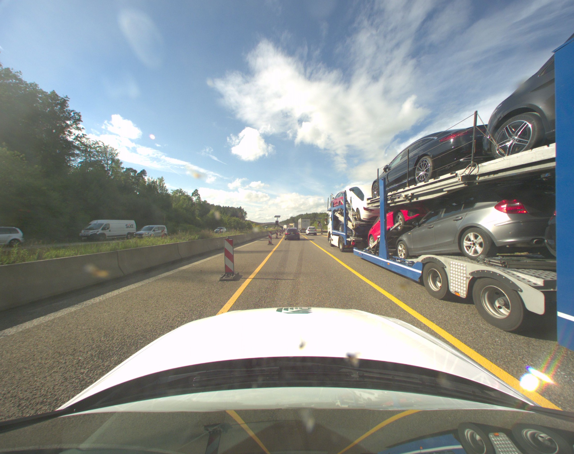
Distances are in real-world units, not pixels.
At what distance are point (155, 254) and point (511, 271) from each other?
405 inches

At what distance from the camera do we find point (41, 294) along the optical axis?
15.3 ft

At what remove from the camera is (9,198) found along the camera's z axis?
19.7m

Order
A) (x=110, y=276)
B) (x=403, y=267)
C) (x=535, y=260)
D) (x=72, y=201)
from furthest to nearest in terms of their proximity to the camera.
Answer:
1. (x=72, y=201)
2. (x=110, y=276)
3. (x=403, y=267)
4. (x=535, y=260)

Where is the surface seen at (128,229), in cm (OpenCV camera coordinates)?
(-2093, 45, 2762)

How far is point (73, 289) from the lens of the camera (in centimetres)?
532

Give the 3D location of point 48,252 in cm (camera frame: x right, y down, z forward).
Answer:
(-623, 67, 551)

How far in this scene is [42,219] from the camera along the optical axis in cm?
2334

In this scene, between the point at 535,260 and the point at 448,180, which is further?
the point at 448,180

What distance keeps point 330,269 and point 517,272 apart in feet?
16.2

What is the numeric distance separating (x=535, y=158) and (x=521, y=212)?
0.88 meters

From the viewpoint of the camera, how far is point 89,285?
18.7 ft

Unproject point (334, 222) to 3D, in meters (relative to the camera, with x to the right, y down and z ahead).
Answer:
(3.15, -0.23, 15.41)

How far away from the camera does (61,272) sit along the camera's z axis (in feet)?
17.0

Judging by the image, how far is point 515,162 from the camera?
3.04 m

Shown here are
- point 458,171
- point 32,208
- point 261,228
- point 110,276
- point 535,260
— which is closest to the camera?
point 535,260

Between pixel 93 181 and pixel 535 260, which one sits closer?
pixel 535 260

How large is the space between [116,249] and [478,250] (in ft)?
31.8

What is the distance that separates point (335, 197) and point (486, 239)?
1304 centimetres

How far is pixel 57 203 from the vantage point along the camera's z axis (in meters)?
25.2

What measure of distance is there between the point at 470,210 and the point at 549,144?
1.82 meters

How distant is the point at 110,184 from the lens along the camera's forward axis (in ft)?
106

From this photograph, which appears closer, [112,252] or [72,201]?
[112,252]
